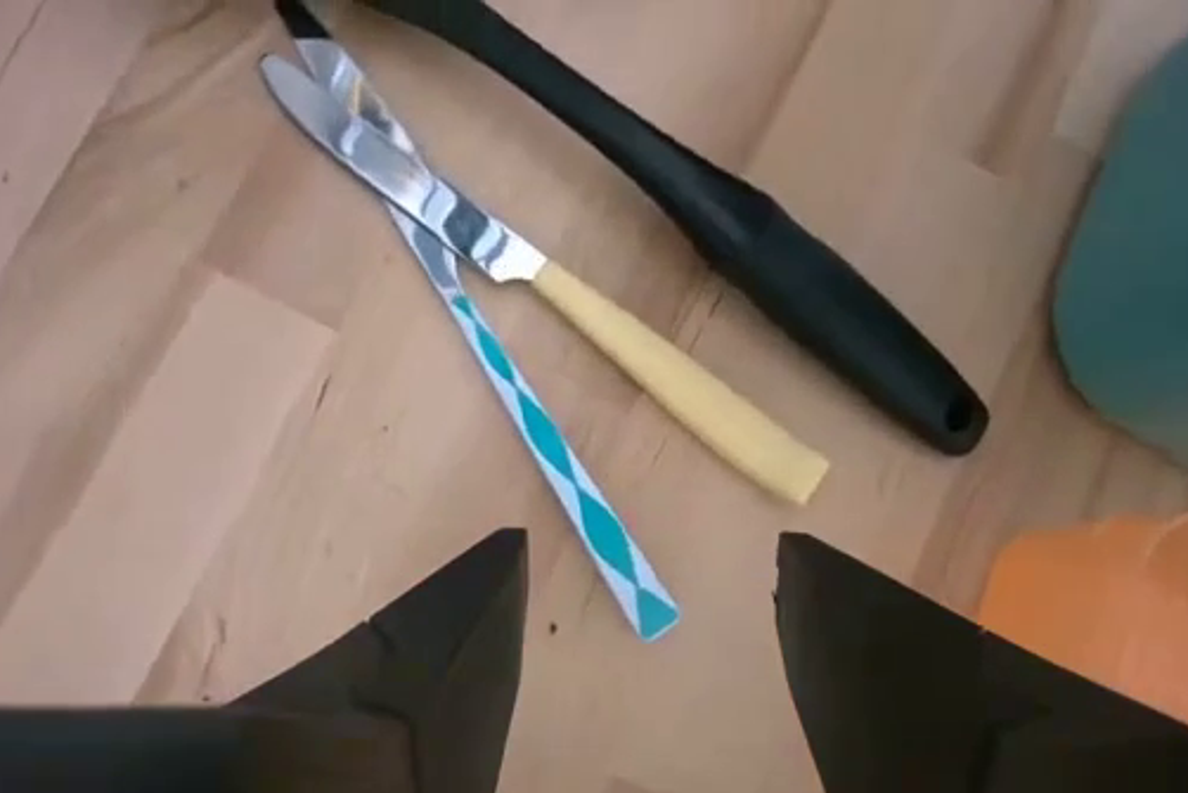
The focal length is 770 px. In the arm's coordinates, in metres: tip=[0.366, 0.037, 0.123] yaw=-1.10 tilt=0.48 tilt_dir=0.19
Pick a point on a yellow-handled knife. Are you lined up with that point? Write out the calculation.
Yellow-handled knife: pixel (554, 294)
Spot straight below the gripper: (564, 535)
Offset right in the picture: about -0.005 m
Offset up in the picture: about 0.074 m
Picture right, in the arm's axes = (cos(yaw), sin(yaw)) = (cos(-1.10), sin(-1.10)) = (0.454, -0.891)
Picture up, in the arm's axes = (-sin(yaw), cos(yaw)) = (0.891, 0.454)
Move = offset right * picture right + offset up * picture up = -0.005 * (0.454, -0.891) + 0.074 * (0.891, 0.454) = (0.064, 0.038) m
Goal = tip + move = (0.366, 0.037) + (0.064, 0.038) = (0.430, 0.075) m
Length of the move = sqrt(0.064^2 + 0.038^2) = 0.074 m
Lined up (within 0.02 m)? 0.074 >= 0.02, so no
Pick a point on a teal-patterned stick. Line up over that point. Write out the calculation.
Teal-patterned stick: pixel (547, 462)
Spot straight below the gripper: (564, 535)
Offset right in the picture: about -0.007 m
Offset up in the picture: about 0.022 m
Picture right, in the arm's axes = (cos(yaw), sin(yaw)) = (cos(-1.10), sin(-1.10)) = (0.454, -0.891)
Picture up, in the arm's axes = (-sin(yaw), cos(yaw)) = (0.891, 0.454)
Move = offset right * picture right + offset up * picture up = -0.007 * (0.454, -0.891) + 0.022 * (0.891, 0.454) = (0.016, 0.016) m
Goal = tip + move = (0.366, 0.037) + (0.016, 0.016) = (0.382, 0.053) m
Length of the move = sqrt(0.016^2 + 0.016^2) = 0.023 m
Lined up before the move (within 0.02 m)? 0.023 >= 0.02, so no
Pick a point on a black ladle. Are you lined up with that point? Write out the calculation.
Black ladle: pixel (765, 226)
Spot straight below the gripper: (564, 535)
Offset right in the picture: about 0.058 m
Offset up in the picture: about 0.094 m
Picture right, in the arm's axes = (cos(yaw), sin(yaw)) = (cos(-1.10), sin(-1.10)) = (0.454, -0.891)
Picture up, in the arm's axes = (-sin(yaw), cos(yaw)) = (0.891, 0.454)
Move = offset right * picture right + offset up * picture up = 0.058 * (0.454, -0.891) + 0.094 * (0.891, 0.454) = (0.110, -0.009) m
Goal = tip + move = (0.366, 0.037) + (0.110, -0.009) = (0.476, 0.028) m
Length of the move = sqrt(0.110^2 + (-0.009)^2) = 0.110 m
Lined up (within 0.02 m)? 0.110 >= 0.02, so no
